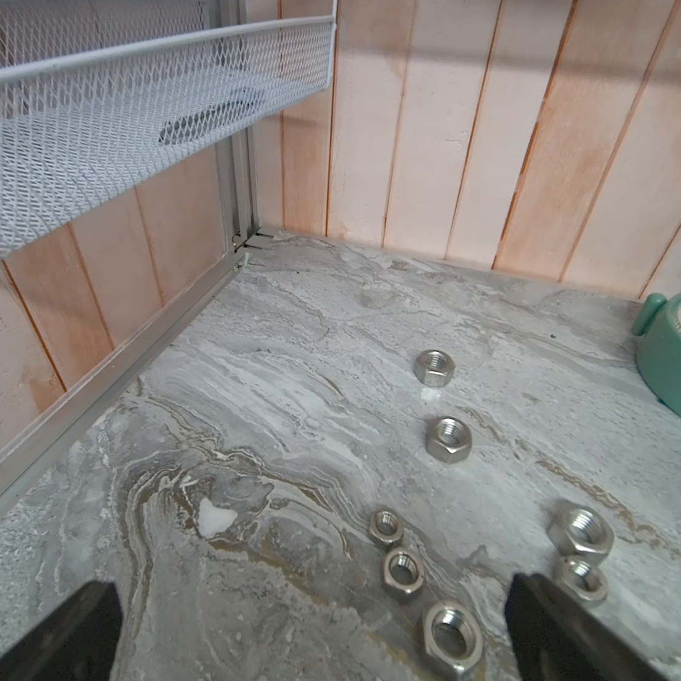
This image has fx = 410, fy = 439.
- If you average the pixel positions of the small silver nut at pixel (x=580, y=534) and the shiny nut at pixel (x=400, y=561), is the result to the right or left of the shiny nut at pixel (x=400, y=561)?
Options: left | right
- right
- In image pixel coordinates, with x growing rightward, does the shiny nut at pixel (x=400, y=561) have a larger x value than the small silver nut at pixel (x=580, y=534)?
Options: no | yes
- no
